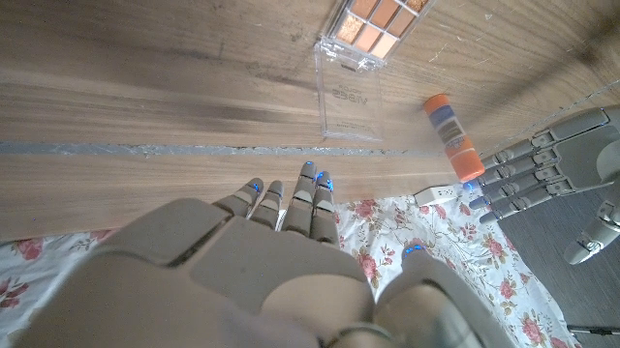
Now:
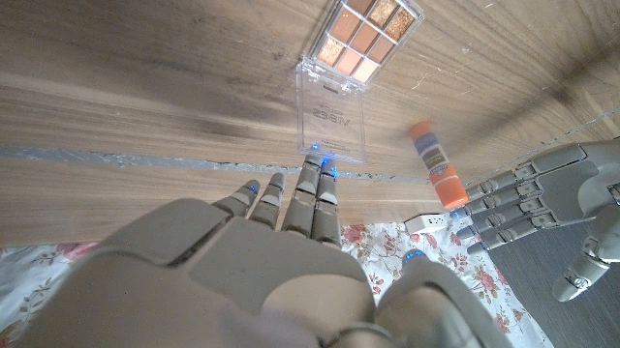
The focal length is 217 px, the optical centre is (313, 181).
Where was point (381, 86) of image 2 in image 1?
[398, 60]
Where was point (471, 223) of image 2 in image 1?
[481, 193]
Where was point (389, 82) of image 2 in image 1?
[407, 56]
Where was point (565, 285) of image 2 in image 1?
[577, 249]
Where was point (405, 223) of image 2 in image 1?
[414, 196]
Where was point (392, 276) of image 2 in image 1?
[403, 248]
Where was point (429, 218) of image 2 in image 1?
[439, 190]
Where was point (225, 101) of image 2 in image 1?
[243, 86]
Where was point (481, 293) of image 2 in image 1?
[490, 259]
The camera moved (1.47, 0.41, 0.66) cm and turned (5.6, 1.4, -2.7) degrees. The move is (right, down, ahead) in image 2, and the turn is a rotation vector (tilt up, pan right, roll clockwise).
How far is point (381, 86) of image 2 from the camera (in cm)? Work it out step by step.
Same point in image 1: (398, 60)
Lens distortion: small, but non-square pixels can throw off triangulation
Depth ≈ 21.7 cm
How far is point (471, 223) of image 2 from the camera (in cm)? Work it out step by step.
Same point in image 1: (481, 193)
Lens distortion: small
Corrected for the turn = (481, 193) rotated by (-5.6, -1.4, 2.7) degrees = (473, 222)
Parallax in x = 473 - 471 = 2 px, too small to triangulate
Depth ≈ 36.7 cm
